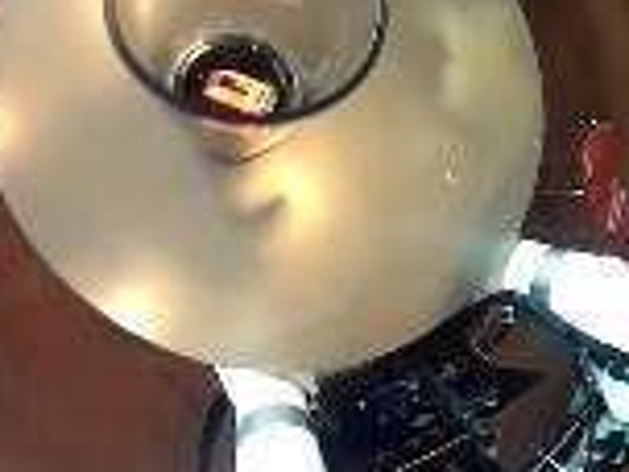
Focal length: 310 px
Query: what is distance of pixel (328, 209) to the camera
Result: ~0.386 m
Query: Need the closer of pixel (386, 271) and pixel (10, 387) to the camera.
Result: pixel (386, 271)
Query: Depth estimate for pixel (407, 175), please.
Result: ~0.411 m
Query: Check if pixel (279, 325) is closer to camera than pixel (39, 453).
Result: yes
Query: Tell me how far into the scene pixel (304, 18) sits, measured from the camera.
Result: ~0.175 m
